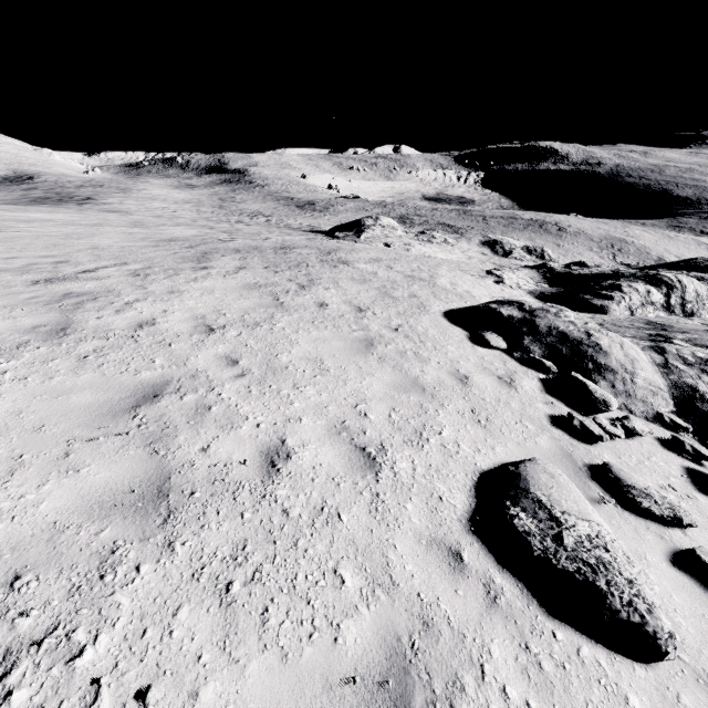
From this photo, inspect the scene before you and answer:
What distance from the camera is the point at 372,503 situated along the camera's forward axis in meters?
3.69

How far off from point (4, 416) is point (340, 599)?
397 cm

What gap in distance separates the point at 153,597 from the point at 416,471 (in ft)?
9.22

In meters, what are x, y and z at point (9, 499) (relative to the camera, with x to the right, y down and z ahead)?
(-2.89, 1.22, 2.96)

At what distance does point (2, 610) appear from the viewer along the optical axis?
90.2 inches

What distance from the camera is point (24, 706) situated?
1948 millimetres

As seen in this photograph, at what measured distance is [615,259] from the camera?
1500 inches

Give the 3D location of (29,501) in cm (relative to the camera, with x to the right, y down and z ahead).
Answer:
(-273, 124, 298)

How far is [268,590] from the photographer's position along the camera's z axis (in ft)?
8.95

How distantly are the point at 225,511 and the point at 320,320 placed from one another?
17.8 feet

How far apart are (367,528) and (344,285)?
9004 millimetres

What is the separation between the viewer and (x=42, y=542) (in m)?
2.70

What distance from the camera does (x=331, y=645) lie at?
2508 mm

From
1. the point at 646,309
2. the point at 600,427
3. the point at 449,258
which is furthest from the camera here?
the point at 449,258

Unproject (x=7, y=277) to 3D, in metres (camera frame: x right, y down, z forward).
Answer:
(-7.41, -1.64, 7.56)

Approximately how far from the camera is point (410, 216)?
59.3 meters

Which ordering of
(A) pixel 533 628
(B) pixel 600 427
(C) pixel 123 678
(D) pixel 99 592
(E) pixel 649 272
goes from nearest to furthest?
(C) pixel 123 678 → (D) pixel 99 592 → (A) pixel 533 628 → (B) pixel 600 427 → (E) pixel 649 272

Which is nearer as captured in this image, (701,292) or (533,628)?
(533,628)

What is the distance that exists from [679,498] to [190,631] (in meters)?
6.50

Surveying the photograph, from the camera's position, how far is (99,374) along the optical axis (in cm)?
477

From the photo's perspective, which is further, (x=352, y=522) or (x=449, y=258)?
(x=449, y=258)

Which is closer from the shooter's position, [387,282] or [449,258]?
[387,282]

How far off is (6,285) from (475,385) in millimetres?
9411
